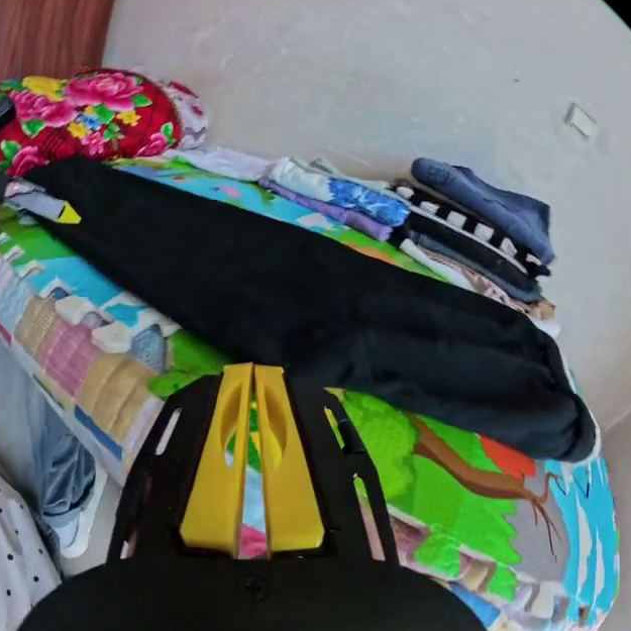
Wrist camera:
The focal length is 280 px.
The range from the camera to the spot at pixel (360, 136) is 120.9 cm.
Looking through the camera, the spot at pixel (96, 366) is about 25.8 cm away.
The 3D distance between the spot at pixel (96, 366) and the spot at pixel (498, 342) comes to 64.7 cm.
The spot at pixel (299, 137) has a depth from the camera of 128.3 cm.
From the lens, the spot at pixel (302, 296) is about 40.9 cm away.
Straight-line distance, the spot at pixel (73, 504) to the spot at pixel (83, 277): 66.5 cm.
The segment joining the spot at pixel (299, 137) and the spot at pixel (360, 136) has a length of 29.4 cm.
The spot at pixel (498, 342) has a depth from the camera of 49.5 cm.
